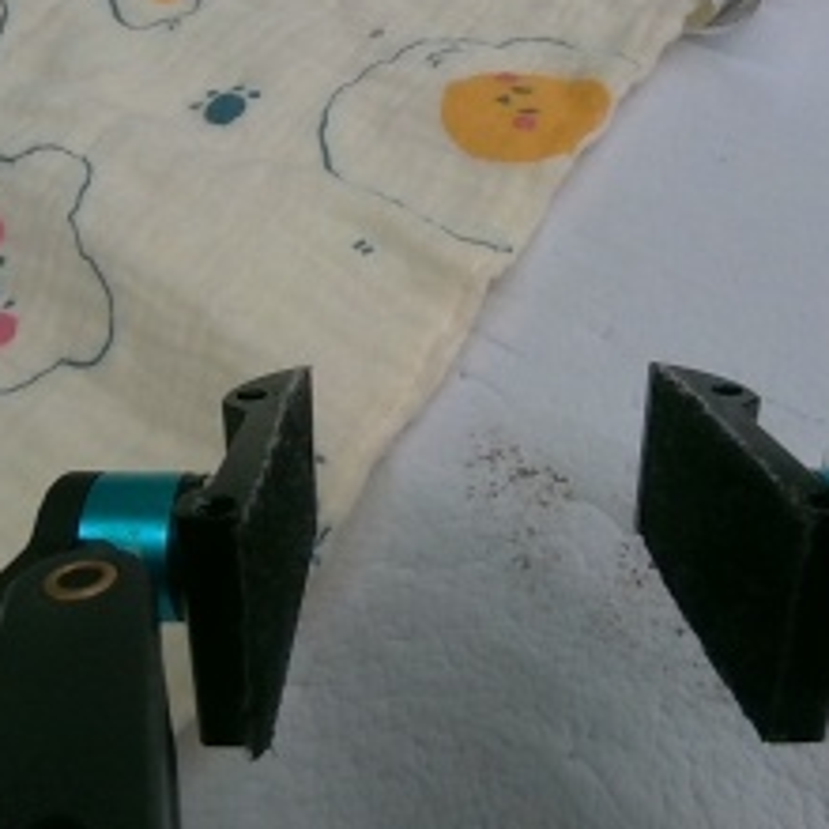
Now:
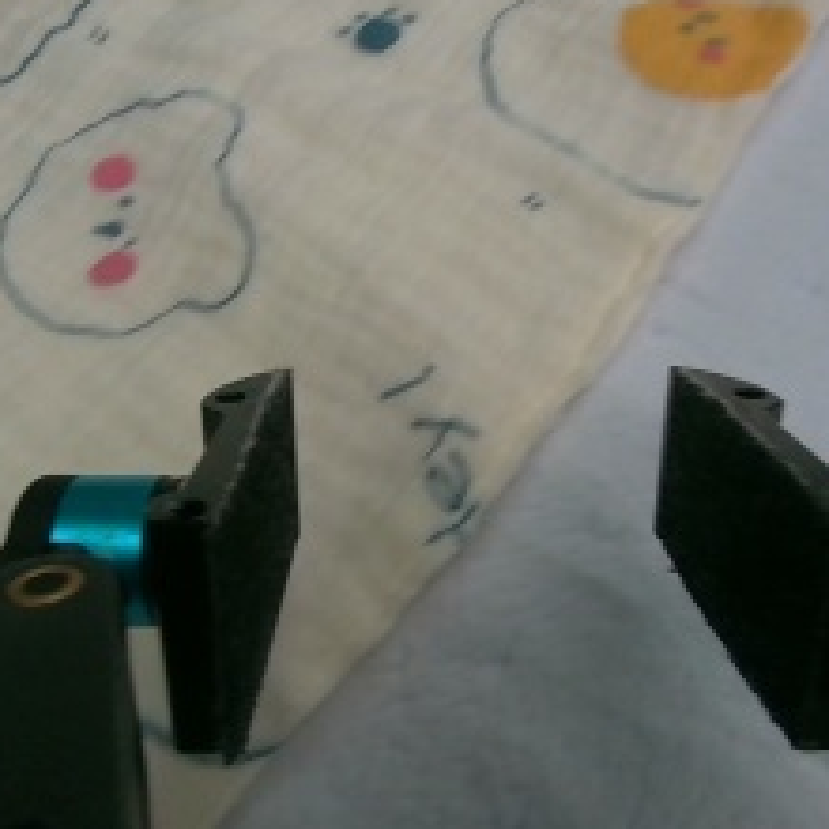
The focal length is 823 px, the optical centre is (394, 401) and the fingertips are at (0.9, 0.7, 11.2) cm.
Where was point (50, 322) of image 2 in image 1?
out of view
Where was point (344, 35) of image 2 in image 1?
[196, 109]
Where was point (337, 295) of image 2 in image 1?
[187, 337]
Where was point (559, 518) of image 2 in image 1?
[408, 541]
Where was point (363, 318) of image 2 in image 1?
[213, 357]
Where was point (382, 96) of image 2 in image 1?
[227, 157]
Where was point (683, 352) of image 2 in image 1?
[488, 393]
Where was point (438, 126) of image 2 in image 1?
[277, 179]
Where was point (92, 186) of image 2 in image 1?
out of view
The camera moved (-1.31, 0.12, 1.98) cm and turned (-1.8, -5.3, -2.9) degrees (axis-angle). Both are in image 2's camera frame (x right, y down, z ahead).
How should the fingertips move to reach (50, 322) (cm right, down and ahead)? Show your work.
Same point in image 1: out of view, so can't triangulate
Estimated depth ≈ 14.1 cm
Right of the camera = (x − centre x) × depth ÷ focal length = (50 − 394) × 14.1 ÷ 823 = -5.9 cm
Down from the camera = (y − centre y) × depth ÷ focal length = (322 − 401) × 14.1 ÷ 823 = -1.4 cm
From the fingertips = (right, down, depth) − fingertips = (-5.9, -1.4, 14.1) − (0.9, 0.7, 11.2) = (-6.8, -2.1, 2.9) cm
Would closing now pinch that exact spot? no
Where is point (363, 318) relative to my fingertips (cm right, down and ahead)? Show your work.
Same point in image 1: (213, 357)
Lens distortion: small
Without the rotation = (213, 357) rotated by (1.8, 5.3, 2.9) degrees = (294, 325)
Parallax in x = 294 − 363 = -69 px
Pixels from centre = 294 − 394 = -100 px
Depth = (focal length × move right − pixels from centre × move ahead) ÷ parallax = (823 × (-1.31) − (-100) × 1.98) ÷ (-69) = (-1078.13 − (-198)) ÷ (-69) = -880.13 ÷ (-69) = 12.8 cm
Right of the camera = (x − centre x) × depth ÷ focal length = (363 − 394) × 12.8 ÷ 823 = -0.5 cm
Down from the camera = (y − centre y) × depth ÷ focal length = (318 − 401) × 12.8 ÷ 823 = -1.3 cm
From the fingertips = (right, down, depth) − fingertips = (-0.5, -1.3, 12.8) − (0.9, 0.7, 11.2) = (-1.4, -2.0, 1.6) cm
Would closing now pinch that exact spot? no
